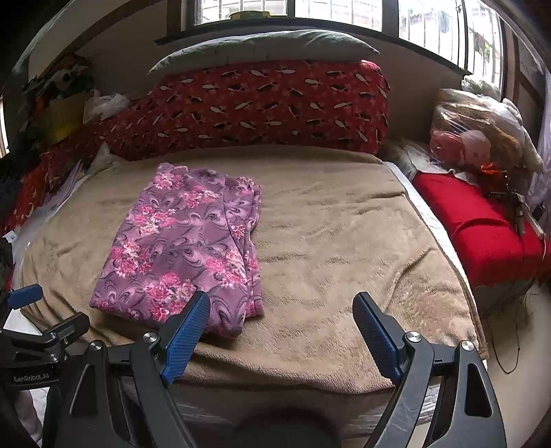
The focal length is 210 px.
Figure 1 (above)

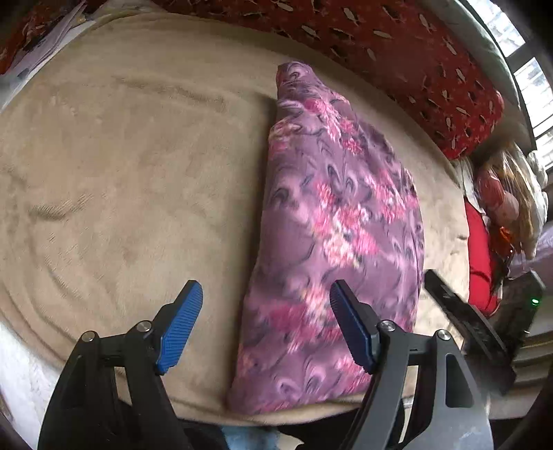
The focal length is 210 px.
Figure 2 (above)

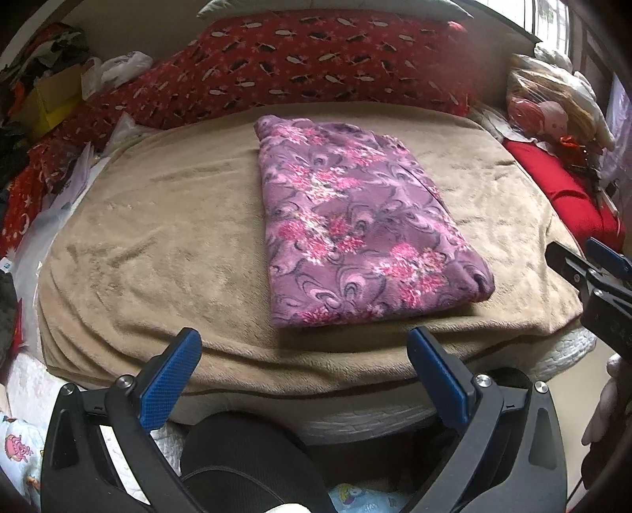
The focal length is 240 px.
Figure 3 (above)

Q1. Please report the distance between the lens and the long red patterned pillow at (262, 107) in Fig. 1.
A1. That's 51.9 centimeters.

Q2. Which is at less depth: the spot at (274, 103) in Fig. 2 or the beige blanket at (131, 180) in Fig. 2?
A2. The beige blanket at (131, 180) in Fig. 2 is closer to the camera.

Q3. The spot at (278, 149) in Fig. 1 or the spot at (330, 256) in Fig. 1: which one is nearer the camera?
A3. That would be the spot at (330, 256) in Fig. 1.

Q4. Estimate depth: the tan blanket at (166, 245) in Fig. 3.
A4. That's 25.1 centimeters.

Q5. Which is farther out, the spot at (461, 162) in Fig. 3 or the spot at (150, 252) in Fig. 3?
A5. The spot at (461, 162) in Fig. 3 is further away.

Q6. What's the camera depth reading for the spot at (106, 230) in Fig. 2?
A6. I'd estimate 13.0 centimeters.

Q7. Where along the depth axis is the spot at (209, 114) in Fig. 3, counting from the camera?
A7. 51.2 centimeters or so.

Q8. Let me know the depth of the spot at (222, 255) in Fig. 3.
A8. I'd estimate 23.1 centimeters.

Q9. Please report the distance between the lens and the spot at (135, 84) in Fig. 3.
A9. Looks like 39.5 centimeters.

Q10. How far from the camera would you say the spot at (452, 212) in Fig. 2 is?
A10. Looks like 33.9 centimeters.

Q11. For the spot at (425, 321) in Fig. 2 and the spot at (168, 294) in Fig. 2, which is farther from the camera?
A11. The spot at (425, 321) in Fig. 2 is farther.

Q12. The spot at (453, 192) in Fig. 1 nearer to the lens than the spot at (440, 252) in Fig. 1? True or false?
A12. False.

